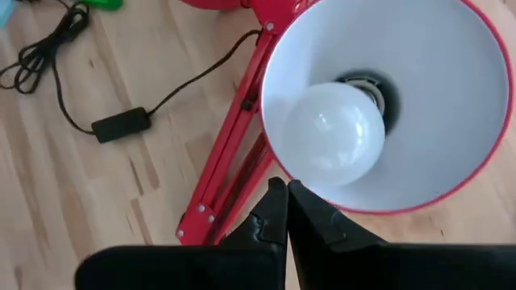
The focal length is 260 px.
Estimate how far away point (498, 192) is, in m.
0.24
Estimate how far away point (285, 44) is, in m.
0.14
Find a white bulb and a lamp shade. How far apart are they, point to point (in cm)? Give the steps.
White bulb: at (334, 136), depth ~ 13.8 cm
Lamp shade: at (416, 51), depth ~ 14.3 cm
Gap in the image plane ~ 6.7 cm
Depth gap = 14.3 - 13.8 = 0.5 cm
Distance = sqrt(gap in the image plane**2 + depth gap**2) = sqrt(6.7**2 + 0.5**2) = 6.7 cm
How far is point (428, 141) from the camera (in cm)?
13.9
